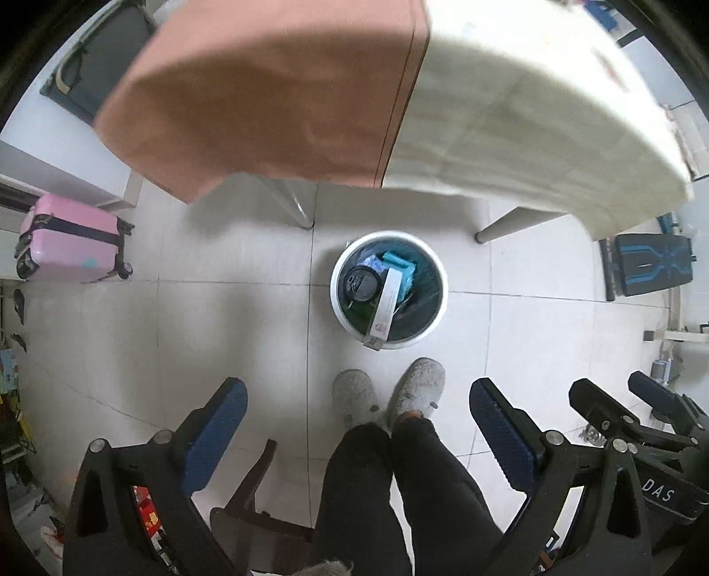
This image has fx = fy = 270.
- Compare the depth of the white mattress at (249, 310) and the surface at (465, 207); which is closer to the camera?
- I can't see the white mattress here.
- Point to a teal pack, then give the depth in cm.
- (401, 266), 64.4 cm
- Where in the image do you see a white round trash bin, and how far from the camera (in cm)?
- (337, 283), 55.4 cm
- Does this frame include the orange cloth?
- Yes
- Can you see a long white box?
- Yes
